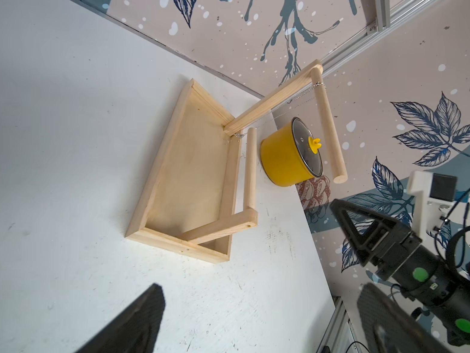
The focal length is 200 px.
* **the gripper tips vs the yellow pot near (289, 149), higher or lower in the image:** lower
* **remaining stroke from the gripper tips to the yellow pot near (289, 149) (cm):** 43.3
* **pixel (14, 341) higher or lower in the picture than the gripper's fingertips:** lower
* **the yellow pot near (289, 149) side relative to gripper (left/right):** right
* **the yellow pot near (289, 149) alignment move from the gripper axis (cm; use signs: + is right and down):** [7.4, 8.7]
